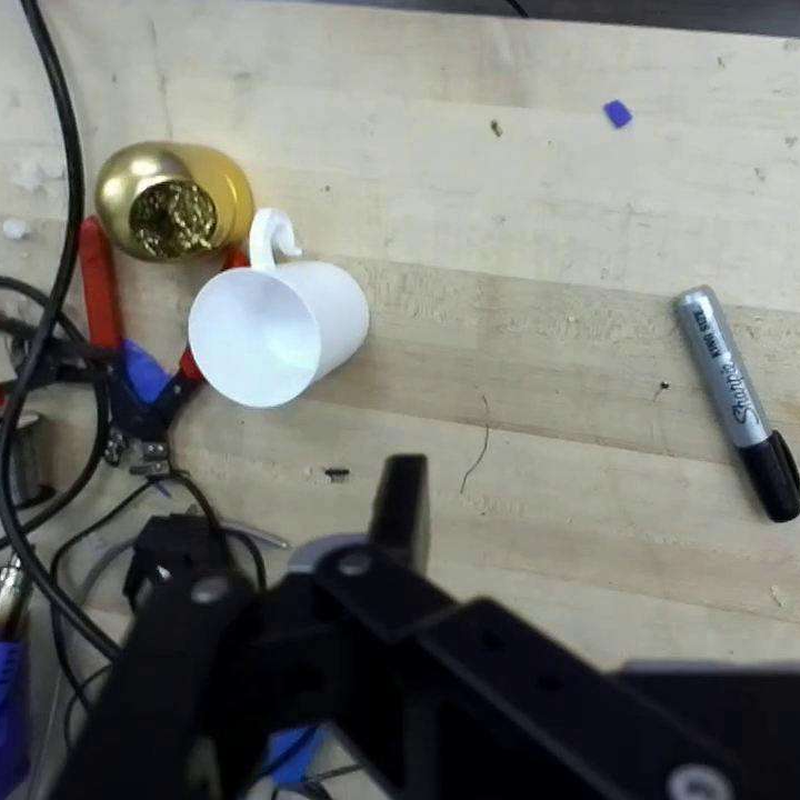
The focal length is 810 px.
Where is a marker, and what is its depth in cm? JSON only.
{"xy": [735, 401], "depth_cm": 43.6}
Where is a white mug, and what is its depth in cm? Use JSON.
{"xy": [279, 333], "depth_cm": 42.4}
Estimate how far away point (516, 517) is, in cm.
50.3
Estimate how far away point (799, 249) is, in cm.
43.1
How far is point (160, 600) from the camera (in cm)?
10.4
